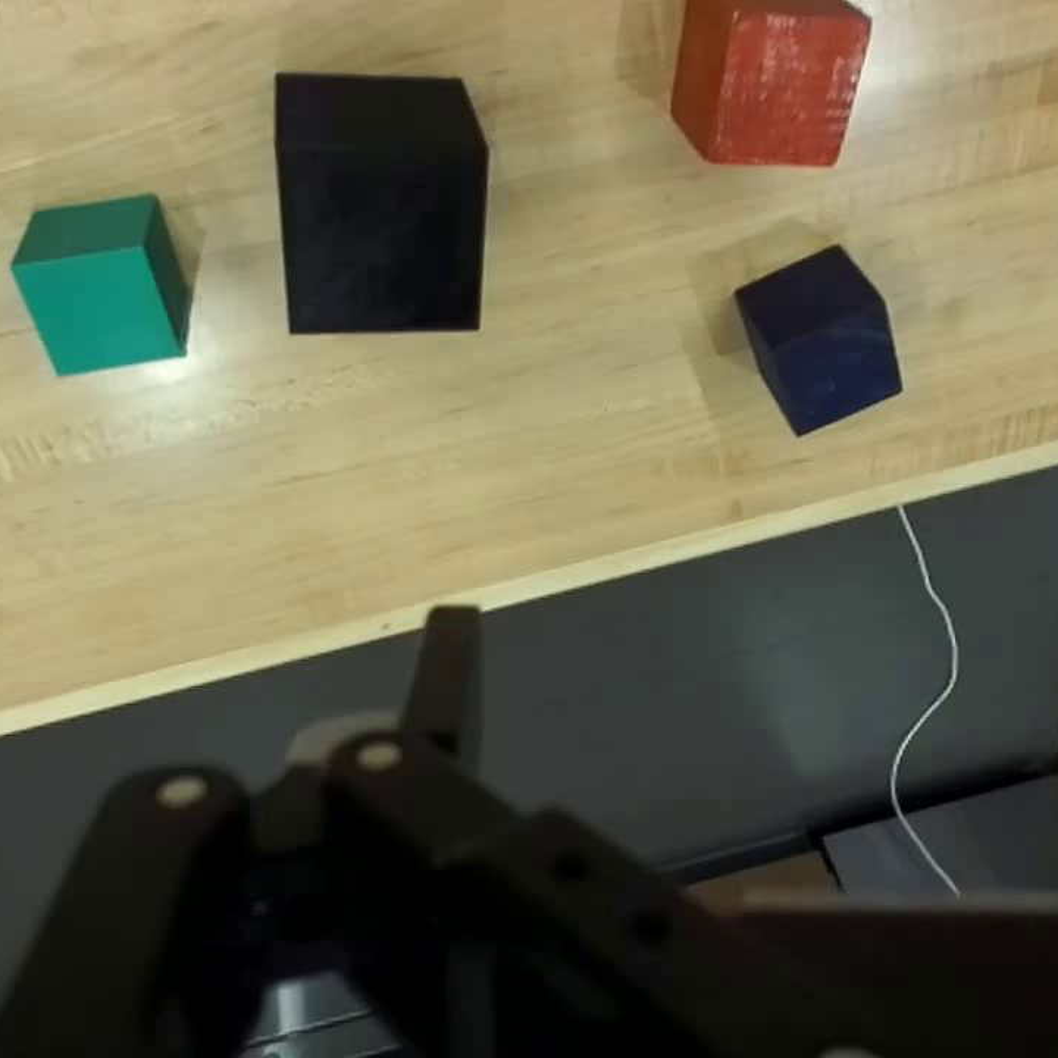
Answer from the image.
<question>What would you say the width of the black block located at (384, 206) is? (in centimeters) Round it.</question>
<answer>Around 6 cm across.</answer>
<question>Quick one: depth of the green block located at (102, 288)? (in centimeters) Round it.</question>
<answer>The camera is 37 cm from the green block located at (102, 288).</answer>
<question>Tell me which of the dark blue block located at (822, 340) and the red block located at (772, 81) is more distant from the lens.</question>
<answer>The dark blue block is further.</answer>
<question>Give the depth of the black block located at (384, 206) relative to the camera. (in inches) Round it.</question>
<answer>It's about 13 in away.</answer>
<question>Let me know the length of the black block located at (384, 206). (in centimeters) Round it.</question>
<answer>Best guess, 9 cm.</answer>
